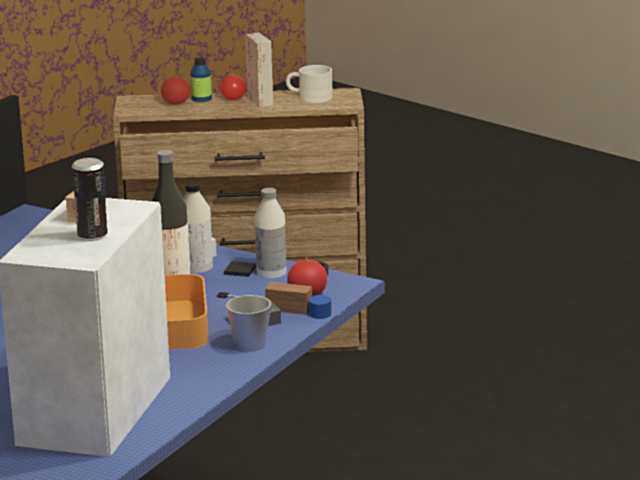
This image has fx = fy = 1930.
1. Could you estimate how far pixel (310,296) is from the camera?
384 centimeters
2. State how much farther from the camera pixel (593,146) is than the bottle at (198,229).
269 centimeters
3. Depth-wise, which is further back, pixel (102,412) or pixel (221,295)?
pixel (221,295)
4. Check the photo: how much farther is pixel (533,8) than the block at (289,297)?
287 centimeters
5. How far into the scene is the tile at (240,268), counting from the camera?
403 centimeters
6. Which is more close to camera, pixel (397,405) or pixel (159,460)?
pixel (159,460)
